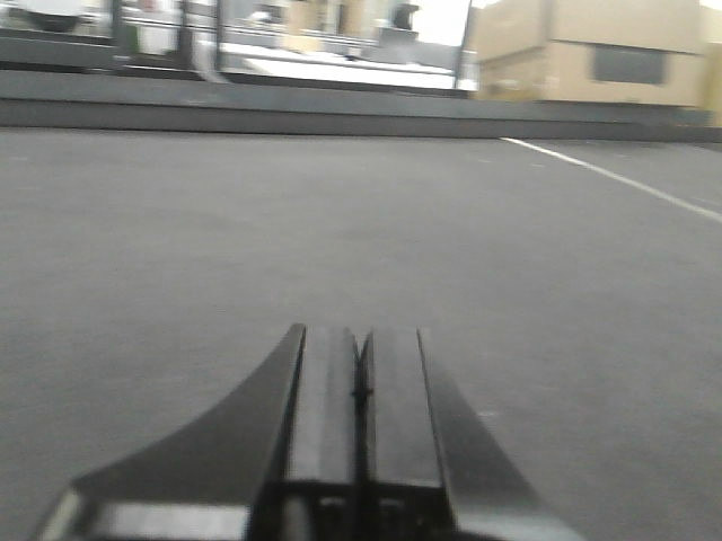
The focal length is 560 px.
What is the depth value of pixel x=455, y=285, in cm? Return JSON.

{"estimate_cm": 50.0}

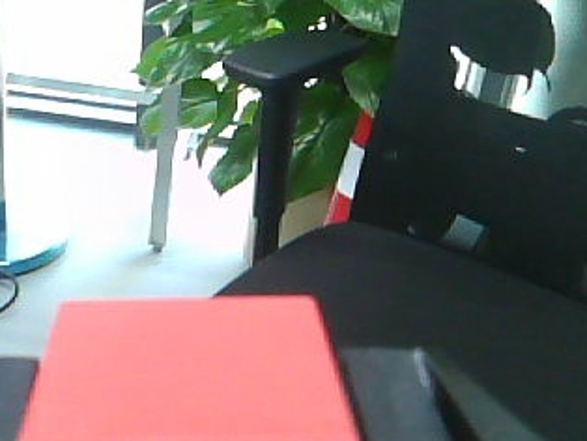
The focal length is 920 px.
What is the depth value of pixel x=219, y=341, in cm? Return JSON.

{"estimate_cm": 10.8}

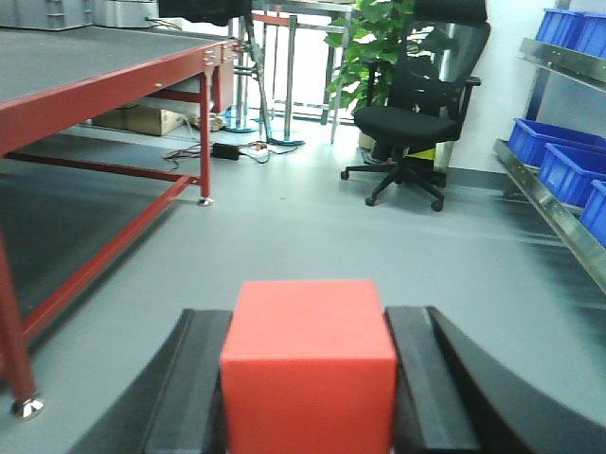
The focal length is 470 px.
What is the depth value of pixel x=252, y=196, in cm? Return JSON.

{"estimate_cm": 271.2}

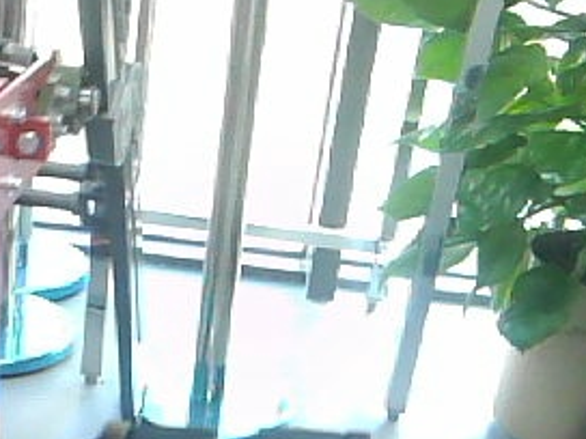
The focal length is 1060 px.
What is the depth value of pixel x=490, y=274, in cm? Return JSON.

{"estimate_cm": 177.8}

